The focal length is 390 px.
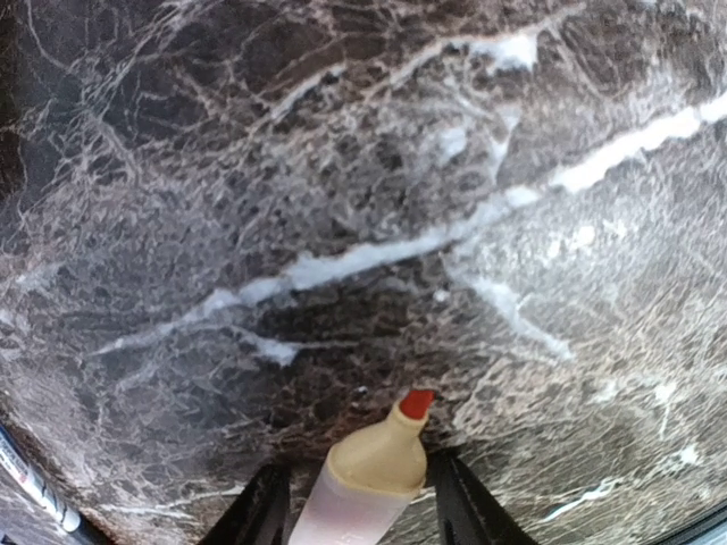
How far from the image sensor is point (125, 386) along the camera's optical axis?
0.277ft

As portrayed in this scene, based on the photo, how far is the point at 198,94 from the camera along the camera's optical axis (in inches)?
2.24

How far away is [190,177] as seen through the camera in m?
0.063

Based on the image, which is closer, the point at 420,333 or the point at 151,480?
the point at 420,333

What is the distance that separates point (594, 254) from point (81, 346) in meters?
0.118

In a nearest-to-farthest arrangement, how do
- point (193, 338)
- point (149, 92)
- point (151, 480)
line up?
point (149, 92)
point (193, 338)
point (151, 480)

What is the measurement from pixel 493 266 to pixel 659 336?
0.172 ft

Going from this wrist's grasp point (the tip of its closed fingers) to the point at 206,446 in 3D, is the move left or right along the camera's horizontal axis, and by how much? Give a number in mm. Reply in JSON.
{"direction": "left", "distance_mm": 42}

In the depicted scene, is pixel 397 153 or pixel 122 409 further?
pixel 122 409

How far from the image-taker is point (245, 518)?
65 mm

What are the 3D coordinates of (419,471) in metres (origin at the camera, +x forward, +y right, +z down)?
(0.082, 0.015, 0.046)

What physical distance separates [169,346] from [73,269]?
0.028m

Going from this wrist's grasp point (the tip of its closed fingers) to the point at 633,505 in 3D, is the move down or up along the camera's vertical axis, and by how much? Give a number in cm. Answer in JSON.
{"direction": "down", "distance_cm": 3.9}

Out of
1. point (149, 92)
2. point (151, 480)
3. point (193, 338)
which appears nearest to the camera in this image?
point (149, 92)

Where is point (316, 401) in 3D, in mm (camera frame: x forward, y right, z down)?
(83, -8, 28)

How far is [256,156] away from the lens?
6.1cm

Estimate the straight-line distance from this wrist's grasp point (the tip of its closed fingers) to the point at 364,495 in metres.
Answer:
0.013

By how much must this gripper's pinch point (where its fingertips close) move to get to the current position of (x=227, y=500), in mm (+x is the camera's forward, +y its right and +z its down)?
(11, -42, 17)

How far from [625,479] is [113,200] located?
0.553ft

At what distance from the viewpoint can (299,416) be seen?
3.35 inches

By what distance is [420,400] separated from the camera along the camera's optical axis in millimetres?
80

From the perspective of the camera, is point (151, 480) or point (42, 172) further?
point (151, 480)

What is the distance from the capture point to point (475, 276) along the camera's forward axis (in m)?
0.069

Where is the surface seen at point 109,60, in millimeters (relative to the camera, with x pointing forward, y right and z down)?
(53, -44, -38)

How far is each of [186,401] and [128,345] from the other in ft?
0.063

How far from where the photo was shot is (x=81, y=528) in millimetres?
118

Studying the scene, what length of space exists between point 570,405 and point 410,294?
0.054 meters
